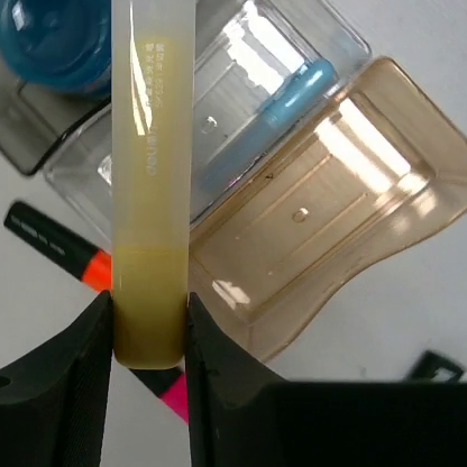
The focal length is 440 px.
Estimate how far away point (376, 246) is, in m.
0.272
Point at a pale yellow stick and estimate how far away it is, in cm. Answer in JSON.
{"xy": [149, 145], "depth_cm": 12.5}
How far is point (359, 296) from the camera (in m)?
0.281
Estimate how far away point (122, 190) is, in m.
0.128
